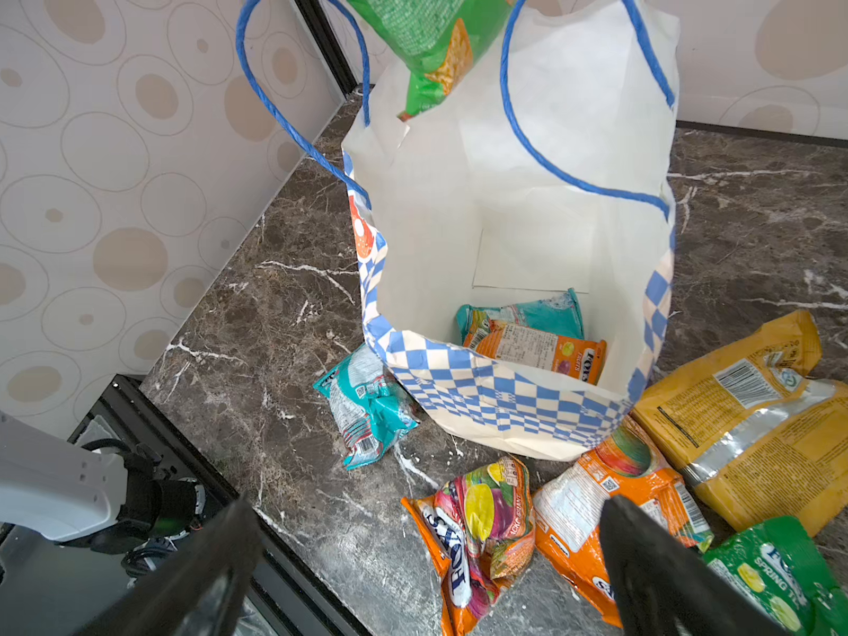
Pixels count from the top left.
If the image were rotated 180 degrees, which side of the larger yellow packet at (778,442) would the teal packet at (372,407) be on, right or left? right
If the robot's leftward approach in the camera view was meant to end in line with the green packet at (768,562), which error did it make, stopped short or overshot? overshot
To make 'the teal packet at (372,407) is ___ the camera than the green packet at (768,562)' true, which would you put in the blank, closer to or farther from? farther from
